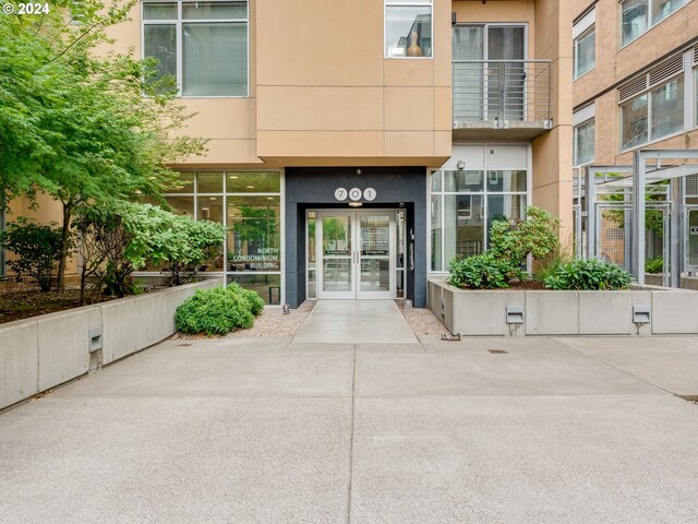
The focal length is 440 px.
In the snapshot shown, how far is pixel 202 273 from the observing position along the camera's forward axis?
38.6ft

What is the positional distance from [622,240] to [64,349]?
17.1m

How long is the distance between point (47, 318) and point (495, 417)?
5244 millimetres

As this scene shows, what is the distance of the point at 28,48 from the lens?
503cm

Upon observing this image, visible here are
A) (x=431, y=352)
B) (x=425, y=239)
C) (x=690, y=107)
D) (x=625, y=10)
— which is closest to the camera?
(x=431, y=352)

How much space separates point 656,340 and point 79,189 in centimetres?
961

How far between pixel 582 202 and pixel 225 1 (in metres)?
14.8

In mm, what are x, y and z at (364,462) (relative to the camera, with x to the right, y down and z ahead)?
(122, 1550, 3434)

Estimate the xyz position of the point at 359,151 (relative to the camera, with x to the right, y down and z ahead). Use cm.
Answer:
(24, -255, 1021)

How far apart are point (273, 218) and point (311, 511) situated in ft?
31.9

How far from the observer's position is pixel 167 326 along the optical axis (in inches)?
320

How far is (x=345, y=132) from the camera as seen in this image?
33.3 feet

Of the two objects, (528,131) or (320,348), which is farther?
(528,131)

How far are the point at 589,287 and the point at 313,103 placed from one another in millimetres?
6954

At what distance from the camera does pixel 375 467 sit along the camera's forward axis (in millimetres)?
3350

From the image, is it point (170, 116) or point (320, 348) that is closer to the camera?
point (320, 348)

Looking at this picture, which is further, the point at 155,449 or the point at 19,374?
the point at 19,374

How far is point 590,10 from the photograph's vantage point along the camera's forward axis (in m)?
20.2

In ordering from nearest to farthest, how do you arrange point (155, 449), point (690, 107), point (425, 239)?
1. point (155, 449)
2. point (425, 239)
3. point (690, 107)

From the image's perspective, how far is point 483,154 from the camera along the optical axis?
1250 centimetres

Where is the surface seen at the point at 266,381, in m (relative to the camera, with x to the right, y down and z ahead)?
(-1.03, 1.49, 5.53)

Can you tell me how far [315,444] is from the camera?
3732 millimetres

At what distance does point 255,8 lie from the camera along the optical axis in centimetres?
1048
